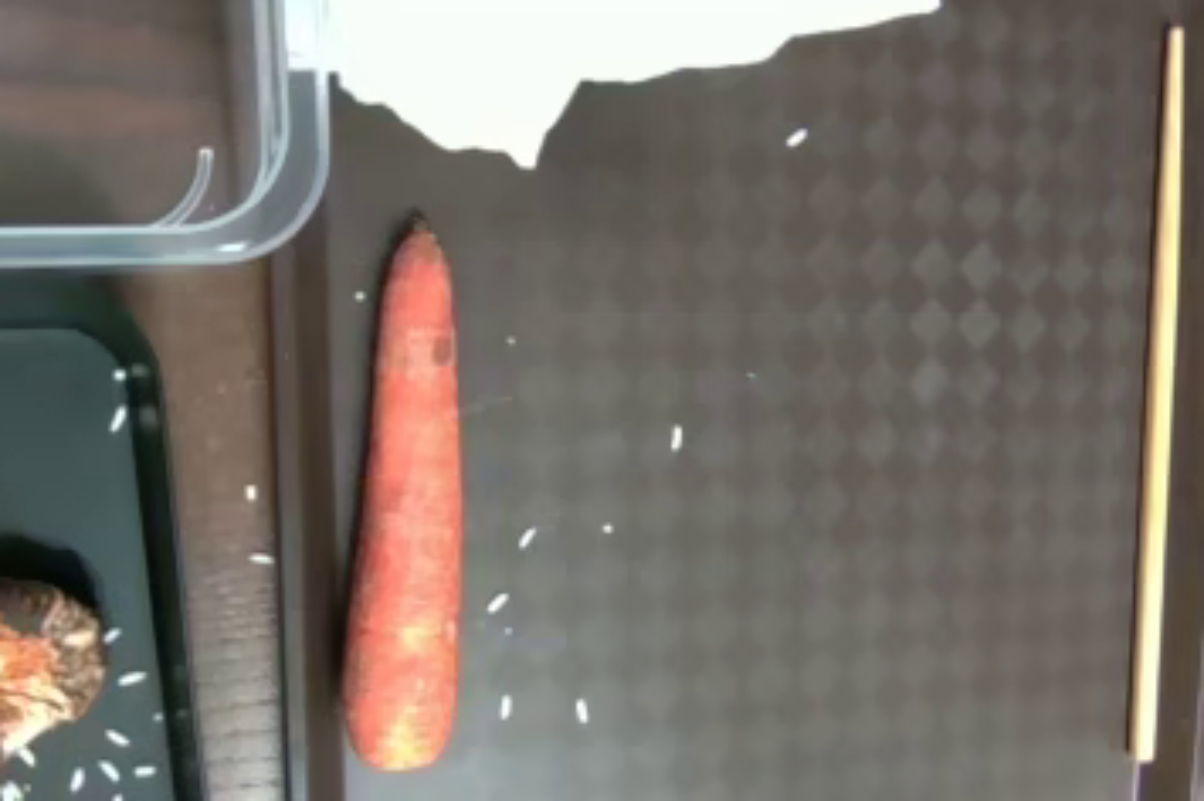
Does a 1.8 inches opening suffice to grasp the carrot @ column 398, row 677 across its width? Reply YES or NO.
YES
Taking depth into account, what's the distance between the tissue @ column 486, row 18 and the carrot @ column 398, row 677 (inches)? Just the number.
6.3
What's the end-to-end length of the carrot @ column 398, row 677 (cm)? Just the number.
14.1
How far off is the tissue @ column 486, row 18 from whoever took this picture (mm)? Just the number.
257
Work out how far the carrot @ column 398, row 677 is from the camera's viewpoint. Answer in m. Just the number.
0.276
